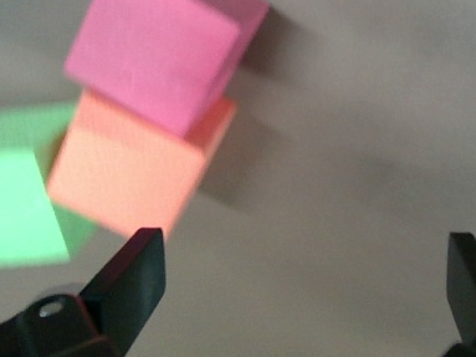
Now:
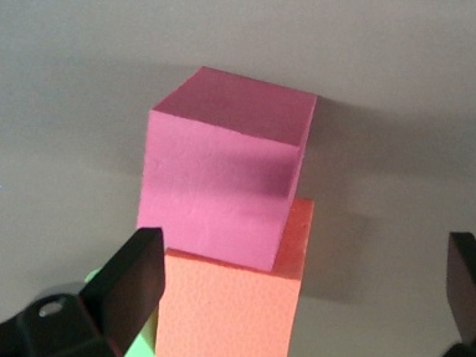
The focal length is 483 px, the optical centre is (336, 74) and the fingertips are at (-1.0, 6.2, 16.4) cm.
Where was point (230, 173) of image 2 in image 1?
[171, 32]
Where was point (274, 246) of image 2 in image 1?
[191, 114]
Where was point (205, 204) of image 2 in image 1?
[139, 56]
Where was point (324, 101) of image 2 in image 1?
[274, 11]
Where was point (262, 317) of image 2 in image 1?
[160, 178]
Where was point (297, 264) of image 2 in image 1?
[206, 143]
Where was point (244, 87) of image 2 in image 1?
out of view
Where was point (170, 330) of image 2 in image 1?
[70, 169]
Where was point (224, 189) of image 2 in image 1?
[161, 46]
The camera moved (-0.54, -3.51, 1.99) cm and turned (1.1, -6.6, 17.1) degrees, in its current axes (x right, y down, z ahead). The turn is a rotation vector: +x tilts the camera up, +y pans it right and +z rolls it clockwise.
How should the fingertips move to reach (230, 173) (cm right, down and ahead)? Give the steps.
In image 1: (171, 32)
Lens distortion: small
With the camera's turn undone = (171, 32) rotated by (-1.1, 6.6, -17.1) degrees = (227, 83)
Disparity in y = 83 - 173 = -90 px
Pixels from centre = 83 - 74 = 9 px
Depth = (focal length * move down - pixels from centre * move ahead) / disparity = (483 * (-3.51) - 9 * 1.99) / (-90) = (-1695.33 - 17.91) / (-90) = -1713.24 / (-90) = 19.0 cm
Right of the camera = (x - centre x) * depth / focal length = (230 - 336) * 19.0 / 483 = -4.2 cm
Down from the camera = (y - centre y) * depth / focal length = (173 - 74) * 19.0 / 483 = 3.9 cm
Offset = (right, down, depth) - fingertips = (-4.2, 3.9, 19.0) - (-1.0, 6.2, 16.4) = (-3.2, -2.3, 2.6) cm
If I closed now, would that point be between the fingertips? no
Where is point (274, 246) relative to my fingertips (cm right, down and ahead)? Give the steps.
In image 1: (191, 114)
Lens distortion: small
With the camera's turn undone = (191, 114) rotated by (-1.1, 6.6, -17.1) degrees = (268, 154)
Disparity in y = 154 - 246 = -92 px
Pixels from centre = 154 - 74 = 80 px
Depth = (focal length * move down - pixels from centre * move ahead) / disparity = (483 * (-3.51) - 80 * 1.99) / (-92) = (-1695.33 - 159.2) / (-92) = -1854.53 / (-92) = 20.2 cm
Right of the camera = (x - centre x) * depth / focal length = (274 - 336) * 20.2 / 483 = -2.6 cm
Down from the camera = (y - centre y) * depth / focal length = (246 - 74) * 20.2 / 483 = 7.2 cm
Offset = (right, down, depth) - fingertips = (-2.6, 7.2, 20.2) - (-1.0, 6.2, 16.4) = (-1.6, 1.0, 3.8) cm
If I closed now, would that point be between the fingertips? no
